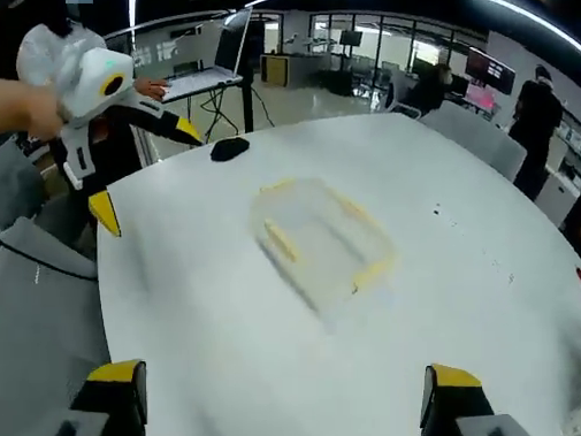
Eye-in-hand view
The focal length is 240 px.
### Quick one: the surface at x=196, y=255 nearer the lens than the surface at x=353, y=46? (yes/no)
yes

### Please report the distance between the lens and the surface at x=214, y=339. [centimeters] No need to be exact. Number only.
24

### In this picture, how far from the camera is the surface at x=287, y=112? [centimeters] No need to be exact. Number only.
295

### For this image, is the surface at x=453, y=145 less than 35 centimeters away from the camera? (yes/no)
no

### What depth does the camera see the surface at x=426, y=168 at? [centimeters] No need to be exact. Number only.
57

### Distance of the surface at x=453, y=145 relative to the surface at x=214, y=339? [centimeters] No need to be exact. Number only.
102

### What depth would a depth sensor at the camera report for the surface at x=277, y=59? [centimeters] No need to be exact. Number only.
387

### How far do you reckon the surface at x=353, y=46 is from the surface at x=277, y=59? [centimeters] No need to be exact. Number only.
156

